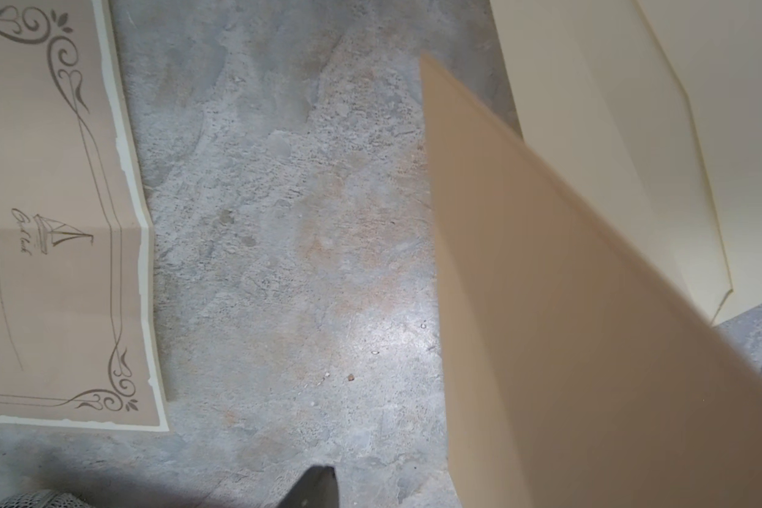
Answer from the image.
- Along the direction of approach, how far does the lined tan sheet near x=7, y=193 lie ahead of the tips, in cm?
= 9.5
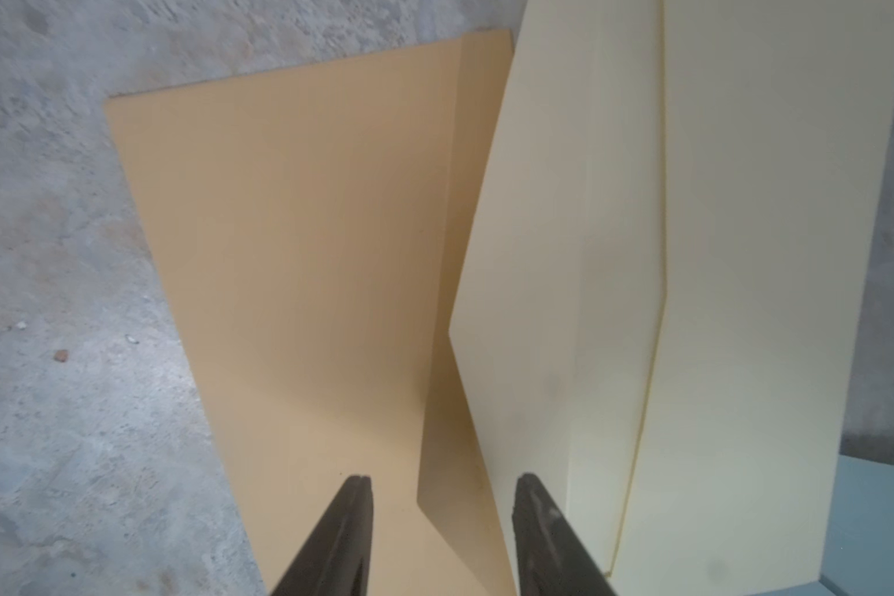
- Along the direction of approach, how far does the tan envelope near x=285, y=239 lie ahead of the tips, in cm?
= 4.4
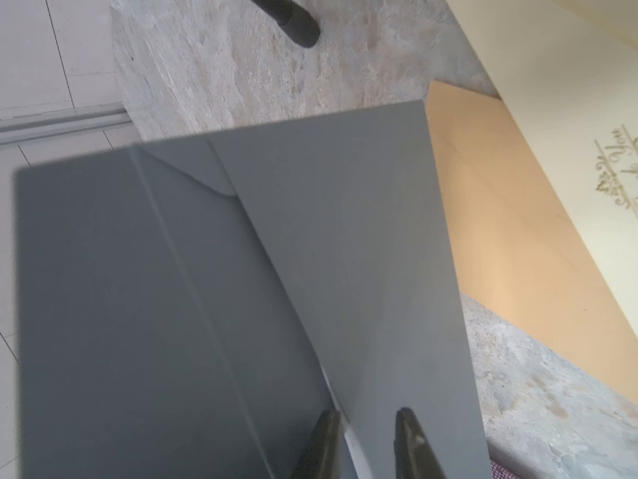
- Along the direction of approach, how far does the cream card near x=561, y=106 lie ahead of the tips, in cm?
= 8.1
